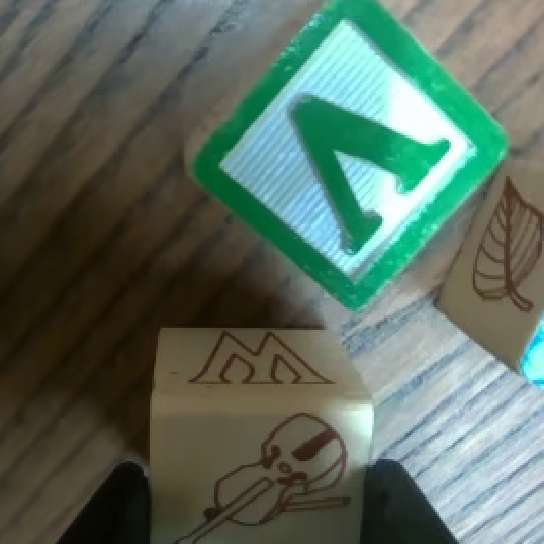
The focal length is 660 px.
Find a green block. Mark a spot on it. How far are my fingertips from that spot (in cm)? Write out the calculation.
Where the fingertips would meet: pixel (239, 499), depth ≈ 9.5 cm
Green block: pixel (352, 152), depth ≈ 7.9 cm
Ahead = object depth − fingertip depth = 7.9 − 9.5 = -1.6 cm
Right of the fingertips ≈ 1.4 cm
Down from the fingertips ≈ -4.7 cm
Distance = √(ahead² + right² + down²) = √((-1.6)² + 1.4² + (-4.7)²) = 5.2 cm
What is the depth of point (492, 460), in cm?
12.8
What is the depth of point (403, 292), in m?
0.117
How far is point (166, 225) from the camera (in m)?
0.110
